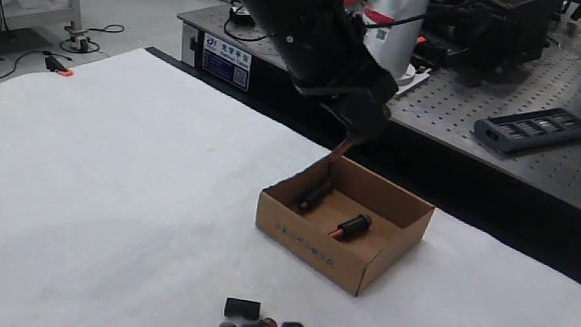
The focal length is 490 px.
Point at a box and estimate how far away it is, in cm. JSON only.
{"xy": [353, 263], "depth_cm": 50.2}
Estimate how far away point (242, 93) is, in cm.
89.9
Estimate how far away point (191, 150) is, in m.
0.69
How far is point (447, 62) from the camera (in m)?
0.91
